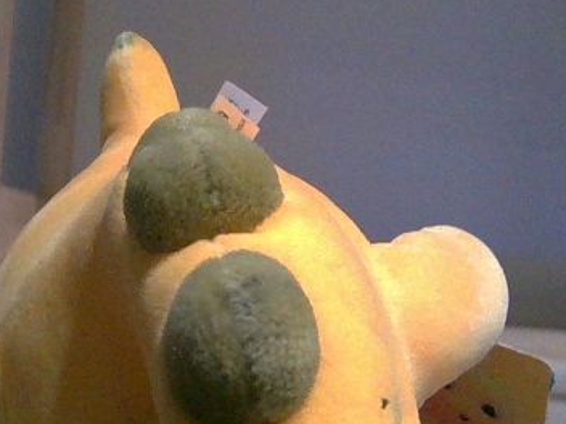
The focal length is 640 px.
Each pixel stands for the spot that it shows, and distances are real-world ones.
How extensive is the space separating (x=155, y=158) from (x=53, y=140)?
503 mm

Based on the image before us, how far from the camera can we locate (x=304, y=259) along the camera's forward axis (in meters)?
0.080

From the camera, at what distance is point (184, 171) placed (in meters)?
0.077

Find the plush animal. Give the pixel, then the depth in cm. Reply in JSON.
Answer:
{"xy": [243, 415], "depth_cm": 6.4}

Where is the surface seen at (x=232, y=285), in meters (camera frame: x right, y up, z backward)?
(-0.005, -0.008, -0.069)

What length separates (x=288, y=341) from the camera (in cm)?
6.7

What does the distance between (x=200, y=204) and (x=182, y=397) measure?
23 mm

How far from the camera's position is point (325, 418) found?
2.70 inches

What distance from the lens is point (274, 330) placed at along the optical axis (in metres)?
0.067

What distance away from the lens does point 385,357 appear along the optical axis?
7.7 centimetres

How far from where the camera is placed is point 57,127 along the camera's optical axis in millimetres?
547

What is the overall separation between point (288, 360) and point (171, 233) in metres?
0.022

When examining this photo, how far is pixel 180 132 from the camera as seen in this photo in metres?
0.082

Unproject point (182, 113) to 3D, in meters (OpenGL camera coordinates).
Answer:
(-0.014, 0.013, -0.088)
